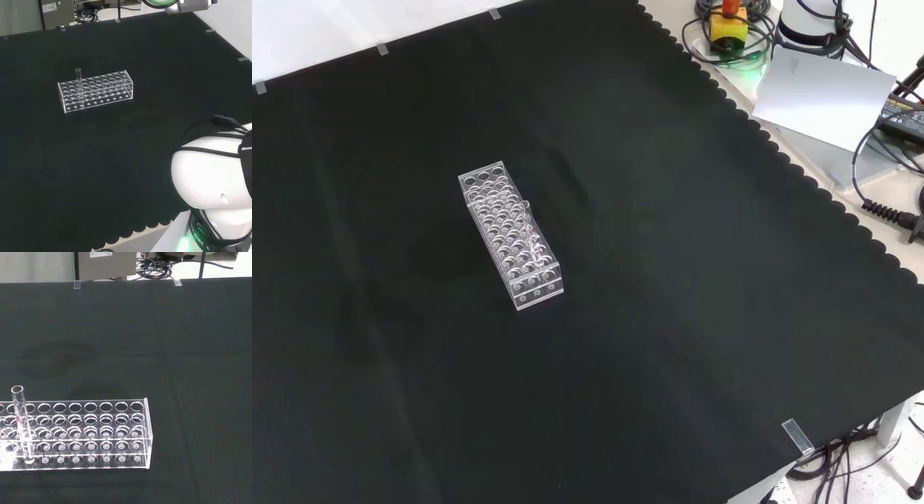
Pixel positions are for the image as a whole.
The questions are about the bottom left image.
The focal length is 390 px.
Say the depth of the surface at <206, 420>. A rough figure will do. 68 centimeters, roughly.
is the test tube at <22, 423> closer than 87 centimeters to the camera Yes.
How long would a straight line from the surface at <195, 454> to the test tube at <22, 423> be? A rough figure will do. Looks like 27 centimeters.
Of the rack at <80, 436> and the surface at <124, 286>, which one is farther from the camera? The surface at <124, 286> is more distant.
